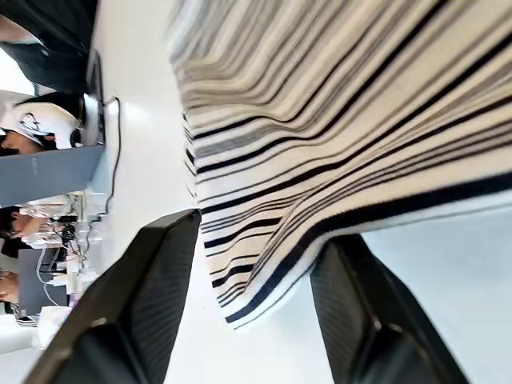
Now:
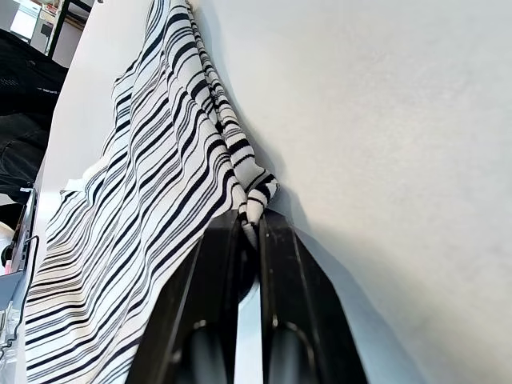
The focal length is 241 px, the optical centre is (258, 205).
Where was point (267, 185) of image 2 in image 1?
moved
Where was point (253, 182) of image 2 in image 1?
moved
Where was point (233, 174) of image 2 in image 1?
moved
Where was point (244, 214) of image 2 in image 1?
moved
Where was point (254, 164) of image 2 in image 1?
moved
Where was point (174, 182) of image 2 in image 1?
out of view
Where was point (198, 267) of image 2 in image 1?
on the gripper
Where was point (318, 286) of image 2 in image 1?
on the gripper
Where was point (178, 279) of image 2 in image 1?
on the gripper
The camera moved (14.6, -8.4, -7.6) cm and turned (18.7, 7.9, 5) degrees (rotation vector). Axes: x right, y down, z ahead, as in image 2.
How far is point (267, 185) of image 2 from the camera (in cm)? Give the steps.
Same point in image 1: it moved, so can't triangulate
Depth: about 10.0 cm
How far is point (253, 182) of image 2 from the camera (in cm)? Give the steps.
Same point in image 1: it moved, so can't triangulate
Depth: about 10.3 cm
